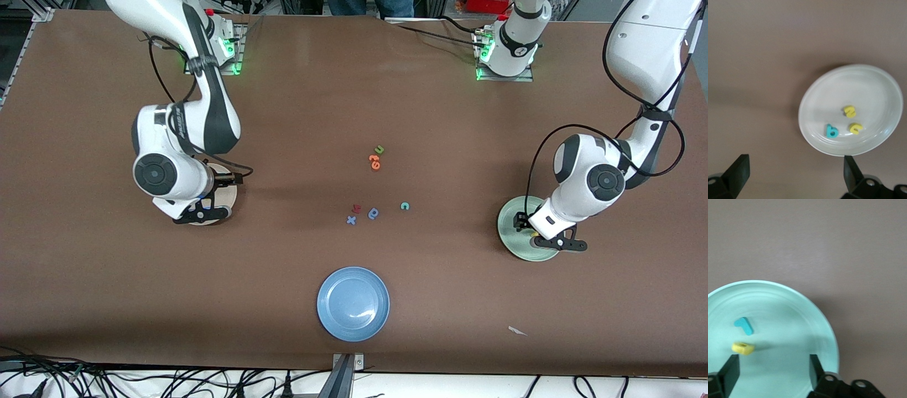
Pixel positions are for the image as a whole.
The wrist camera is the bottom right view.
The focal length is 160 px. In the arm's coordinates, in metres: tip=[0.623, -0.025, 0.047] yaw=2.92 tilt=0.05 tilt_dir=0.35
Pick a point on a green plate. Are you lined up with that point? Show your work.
Green plate: at (787, 323)
Spot straight below the gripper: (778, 344)
Error right in the picture ≈ 0.013 m
Error up in the picture ≈ 0.027 m
Picture right, in the arm's axes = (cos(yaw), sin(yaw)) = (cos(2.92), sin(2.92)) = (-0.976, 0.220)
Picture up, in the arm's axes = (-sin(yaw), cos(yaw)) = (-0.220, -0.976)
Move = error right * picture right + error up * picture up = 0.013 * (-0.976, 0.220) + 0.027 * (-0.220, -0.976) = (-0.019, -0.023) m
Goal = tip + move = (0.623, -0.025) + (-0.019, -0.023) = (0.604, -0.048) m
Distance to move = sqrt((-0.019)^2 + (-0.023)^2) = 0.030 m
Lined up (within 0.02 m)? 0.030 >= 0.02, so no
